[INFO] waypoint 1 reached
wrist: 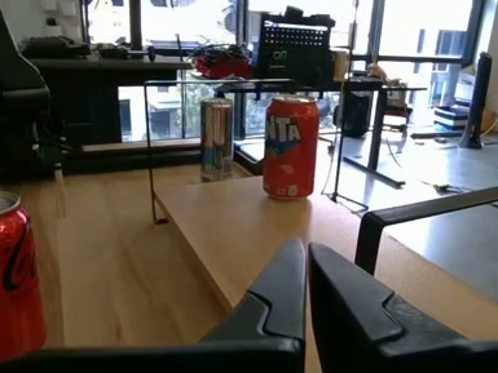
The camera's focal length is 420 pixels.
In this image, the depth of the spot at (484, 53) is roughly 455.1 centimetres.
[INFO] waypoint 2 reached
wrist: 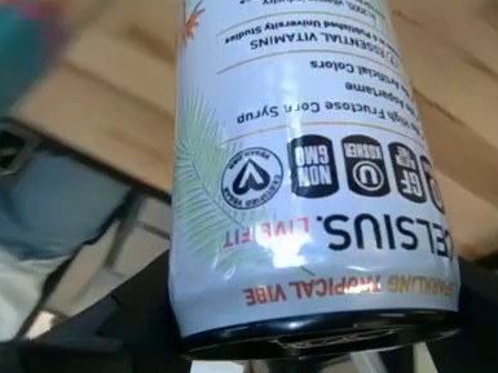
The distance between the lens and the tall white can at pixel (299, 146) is 7.1 centimetres.
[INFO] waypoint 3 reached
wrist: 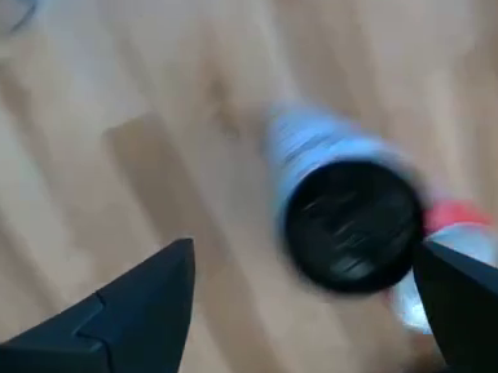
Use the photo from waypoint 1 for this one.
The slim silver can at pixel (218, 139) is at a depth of 67.9 centimetres.
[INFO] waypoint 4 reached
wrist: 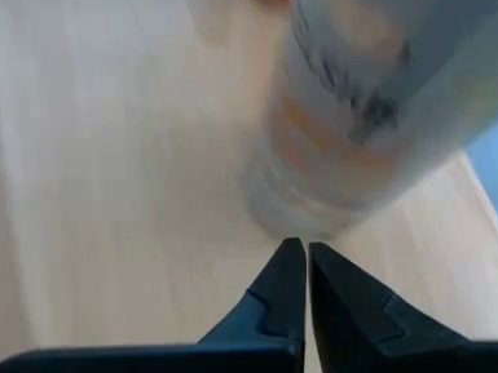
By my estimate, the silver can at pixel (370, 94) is 9.5 centimetres from the camera.
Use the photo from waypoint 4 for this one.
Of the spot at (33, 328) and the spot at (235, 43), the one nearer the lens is the spot at (33, 328).
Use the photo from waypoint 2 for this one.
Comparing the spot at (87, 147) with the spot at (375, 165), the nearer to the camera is the spot at (375, 165).
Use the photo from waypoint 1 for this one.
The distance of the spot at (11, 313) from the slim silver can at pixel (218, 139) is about 42.6 centimetres.
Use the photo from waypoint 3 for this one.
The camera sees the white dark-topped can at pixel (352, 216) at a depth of 14.5 centimetres.
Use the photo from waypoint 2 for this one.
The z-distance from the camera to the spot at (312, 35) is 8.0 centimetres.
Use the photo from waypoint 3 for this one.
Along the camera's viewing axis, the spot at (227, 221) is 30.9 centimetres out.
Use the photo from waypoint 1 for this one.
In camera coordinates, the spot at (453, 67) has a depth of 505.0 centimetres.
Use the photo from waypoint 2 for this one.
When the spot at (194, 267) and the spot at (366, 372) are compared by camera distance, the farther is the spot at (366, 372).
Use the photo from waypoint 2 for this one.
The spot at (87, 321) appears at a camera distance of 6.5 centimetres.
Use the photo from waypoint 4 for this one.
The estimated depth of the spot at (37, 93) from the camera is 18.5 centimetres.
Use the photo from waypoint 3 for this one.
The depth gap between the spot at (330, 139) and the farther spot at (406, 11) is 11.9 centimetres.
